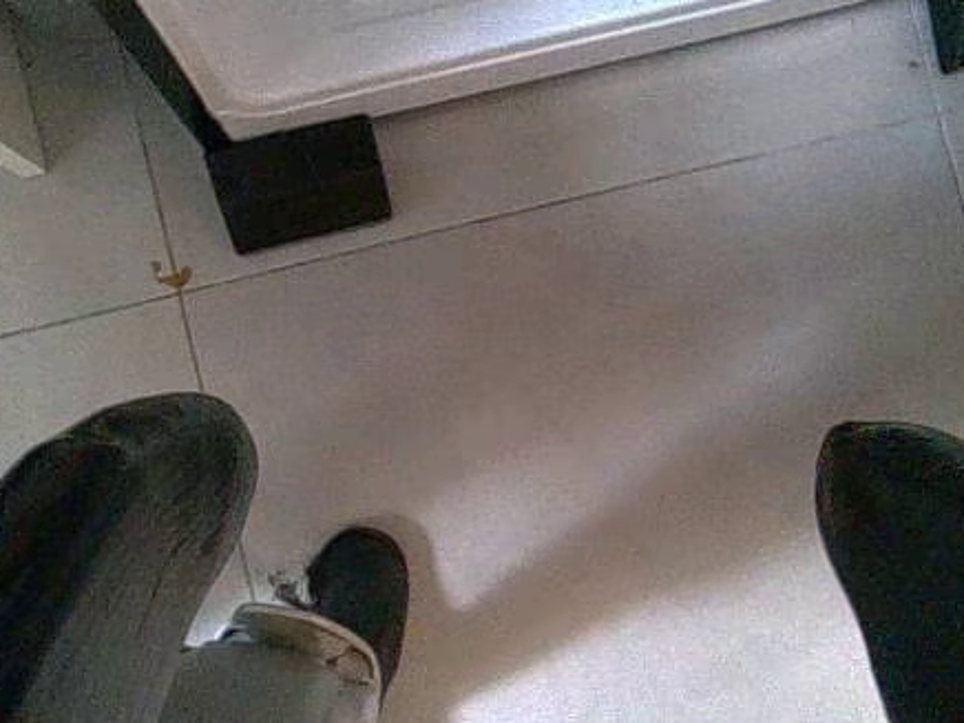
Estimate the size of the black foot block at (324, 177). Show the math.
Actual span ≈ 11.4 cm
Endpoints: (220, 202), (382, 164)
Span in pixels = √((382 − 220)² + (202 − 164)²) = 166 px
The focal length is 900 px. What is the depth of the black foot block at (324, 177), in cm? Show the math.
Depth = focal length × actual span / span in pixels = 900 × 11.4 / 166 = 61.8 cm
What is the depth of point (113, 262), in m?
0.628
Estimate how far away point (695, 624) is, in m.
0.647
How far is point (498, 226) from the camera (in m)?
0.649
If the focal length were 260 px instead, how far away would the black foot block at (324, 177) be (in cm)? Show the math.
Depth = focal length × actual span / span in pixels = 260 × 11.4 / 166 = 17.9 cm
